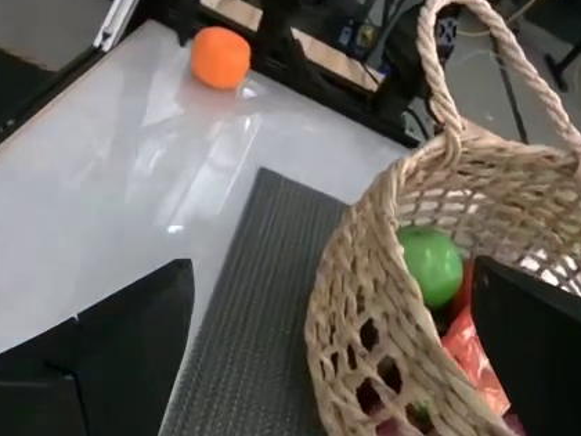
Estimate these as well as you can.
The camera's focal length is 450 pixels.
- Is the green apple at (x=429, y=263) less than 0.2 m out from the lens?
A) No
B) Yes
- A
- In this picture, how far from the camera is the point at (x=53, y=96)?
A) 0.256 m
B) 0.456 m
- B
- What's the distance to the point at (x=311, y=360) from the camera position?
A) 0.308 m
B) 0.446 m
- A
- Depth reading at the point at (x=475, y=61)?
A) 2.346 m
B) 3.912 m
- B
- What's the camera's distance to the point at (x=277, y=422)?
A) 0.191 m
B) 0.337 m
- B
- Pick the nearer of the point at (x=339, y=267) and the point at (x=43, y=208).
A) the point at (x=339, y=267)
B) the point at (x=43, y=208)
- A
- What depth would a depth sensor at the camera report for the point at (x=363, y=140)?
A) 0.396 m
B) 0.635 m
- B
- how far is it the green apple at (x=429, y=263) to the point at (x=475, y=61)
A) 0.870 m
B) 4.086 m
C) 1.457 m
D) 2.440 m
- B
